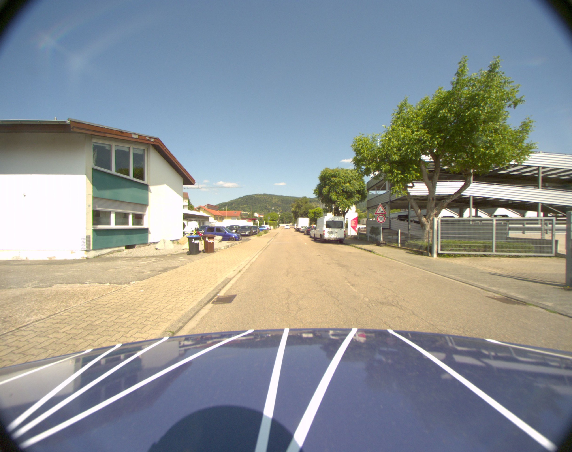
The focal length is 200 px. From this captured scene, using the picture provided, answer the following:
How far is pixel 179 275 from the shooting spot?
6301 mm

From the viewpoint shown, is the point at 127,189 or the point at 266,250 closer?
the point at 127,189

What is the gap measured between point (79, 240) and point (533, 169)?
32.7 metres

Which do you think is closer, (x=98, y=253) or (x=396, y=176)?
(x=98, y=253)

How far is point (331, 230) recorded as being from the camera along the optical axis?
663 inches

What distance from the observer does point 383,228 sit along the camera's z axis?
84.1 feet

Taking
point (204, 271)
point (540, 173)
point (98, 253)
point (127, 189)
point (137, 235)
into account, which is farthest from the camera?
point (540, 173)

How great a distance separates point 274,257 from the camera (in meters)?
10.9

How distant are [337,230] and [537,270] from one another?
427 inches

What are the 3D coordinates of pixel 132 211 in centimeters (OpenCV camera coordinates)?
(-877, -94, 1142)

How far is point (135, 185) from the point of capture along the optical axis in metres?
11.4

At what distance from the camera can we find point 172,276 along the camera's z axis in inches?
241

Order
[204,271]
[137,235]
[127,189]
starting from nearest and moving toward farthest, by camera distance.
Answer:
1. [204,271]
2. [127,189]
3. [137,235]

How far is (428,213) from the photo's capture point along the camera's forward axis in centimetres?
1333

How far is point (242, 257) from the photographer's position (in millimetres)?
10343

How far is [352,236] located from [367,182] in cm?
1566

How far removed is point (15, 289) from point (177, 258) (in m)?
4.90

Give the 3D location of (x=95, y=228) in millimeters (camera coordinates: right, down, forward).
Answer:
(-8855, -4, 9300)

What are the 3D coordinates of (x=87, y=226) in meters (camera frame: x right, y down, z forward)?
(-8.66, -0.07, 8.69)

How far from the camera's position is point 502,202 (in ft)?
59.1

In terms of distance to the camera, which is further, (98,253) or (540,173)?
(540,173)

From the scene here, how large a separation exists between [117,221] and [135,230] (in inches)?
36.1

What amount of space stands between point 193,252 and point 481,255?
13544mm
